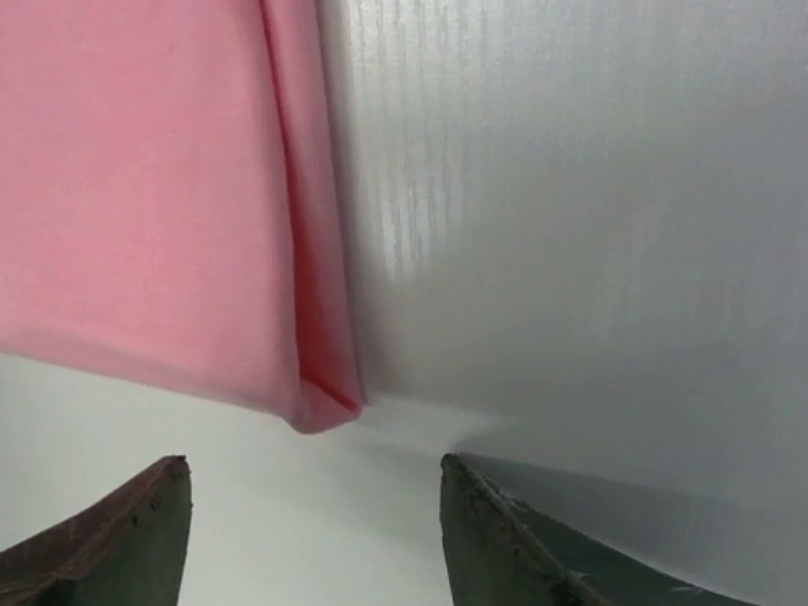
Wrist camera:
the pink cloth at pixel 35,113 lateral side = left
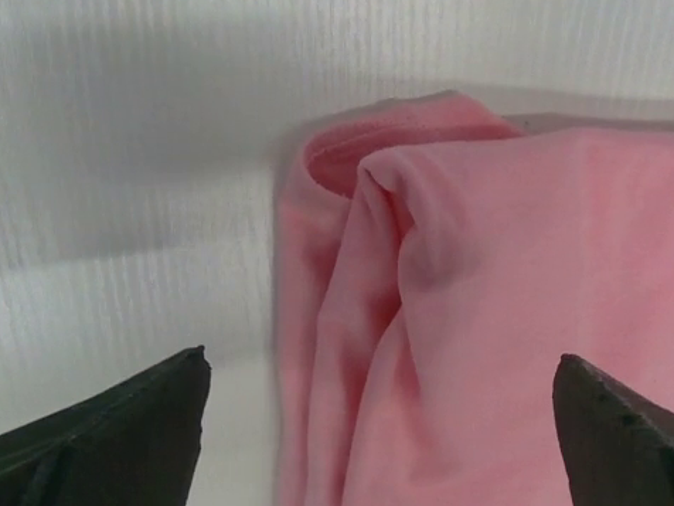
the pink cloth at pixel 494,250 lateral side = right
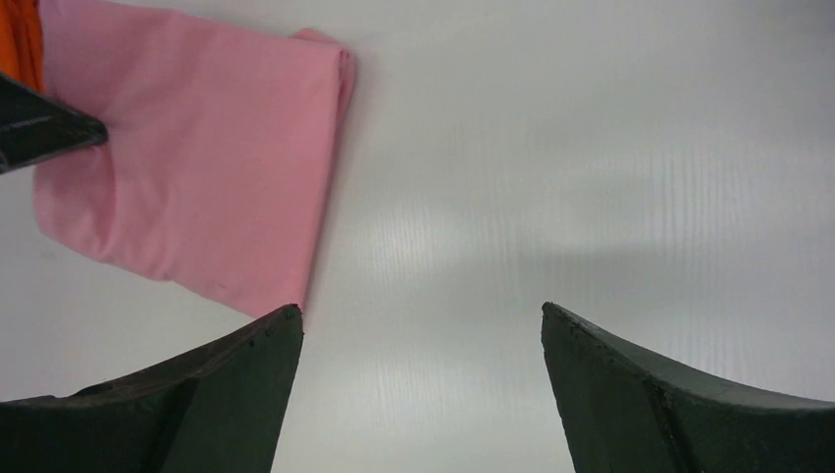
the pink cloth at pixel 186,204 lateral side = left
